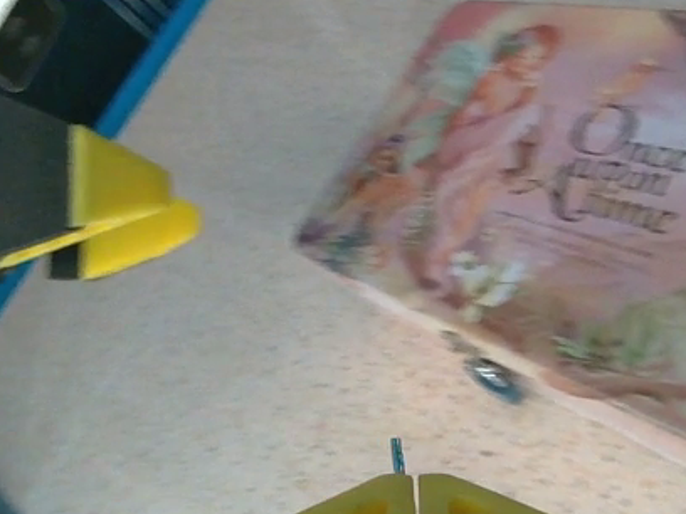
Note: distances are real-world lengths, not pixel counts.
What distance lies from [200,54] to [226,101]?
4.48 inches

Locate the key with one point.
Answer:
(397, 454)

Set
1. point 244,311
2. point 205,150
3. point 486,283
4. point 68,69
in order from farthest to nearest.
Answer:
point 68,69
point 205,150
point 244,311
point 486,283

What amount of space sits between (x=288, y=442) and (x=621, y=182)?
25.4cm

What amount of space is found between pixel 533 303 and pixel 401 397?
0.457 ft

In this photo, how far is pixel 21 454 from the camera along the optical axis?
0.566 m

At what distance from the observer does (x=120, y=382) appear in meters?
0.534

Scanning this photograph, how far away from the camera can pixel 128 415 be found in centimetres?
50.8

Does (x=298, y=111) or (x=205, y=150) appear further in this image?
(x=205, y=150)

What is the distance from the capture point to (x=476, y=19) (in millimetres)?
363

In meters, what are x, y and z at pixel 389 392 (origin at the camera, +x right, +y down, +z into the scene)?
(0.027, 0.079, 0.384)

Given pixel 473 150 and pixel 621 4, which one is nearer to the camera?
pixel 473 150

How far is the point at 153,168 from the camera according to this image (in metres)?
0.251

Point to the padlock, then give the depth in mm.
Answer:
(495,378), 295 mm

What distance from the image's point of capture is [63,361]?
0.596 metres

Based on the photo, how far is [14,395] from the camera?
2.016 feet

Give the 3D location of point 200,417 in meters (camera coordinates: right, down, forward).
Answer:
(-0.097, 0.111, 0.463)

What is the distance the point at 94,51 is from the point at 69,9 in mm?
51

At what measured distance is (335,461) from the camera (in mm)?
382
